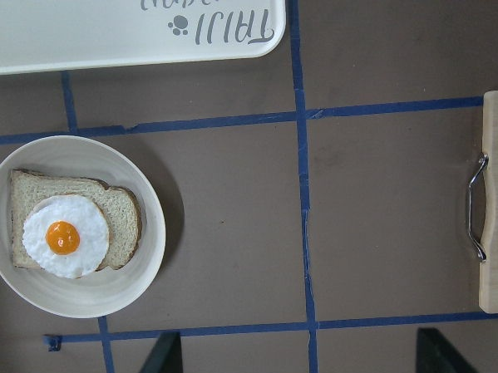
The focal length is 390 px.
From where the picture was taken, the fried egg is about 40.4 cm away.
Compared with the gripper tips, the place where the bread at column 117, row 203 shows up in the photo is higher.
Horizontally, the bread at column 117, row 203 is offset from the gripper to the left.
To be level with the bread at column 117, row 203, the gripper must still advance 25.5 cm.
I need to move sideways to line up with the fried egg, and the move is 22.4 cm left.
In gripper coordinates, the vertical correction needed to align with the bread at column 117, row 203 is 2.6 cm up.
